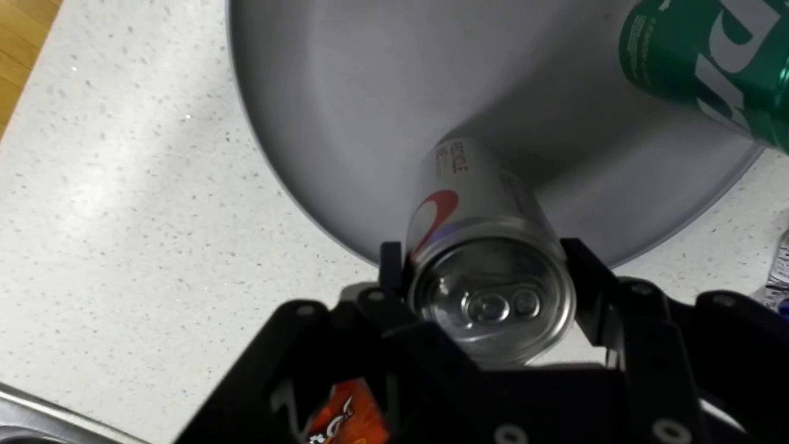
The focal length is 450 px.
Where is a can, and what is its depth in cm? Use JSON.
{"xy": [491, 288], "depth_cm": 14.3}
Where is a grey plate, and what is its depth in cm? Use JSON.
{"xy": [373, 76], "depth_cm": 22.1}
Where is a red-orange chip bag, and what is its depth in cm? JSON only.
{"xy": [349, 421], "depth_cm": 30.4}
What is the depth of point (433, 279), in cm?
14.6
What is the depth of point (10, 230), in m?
0.266
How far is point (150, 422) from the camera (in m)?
0.352
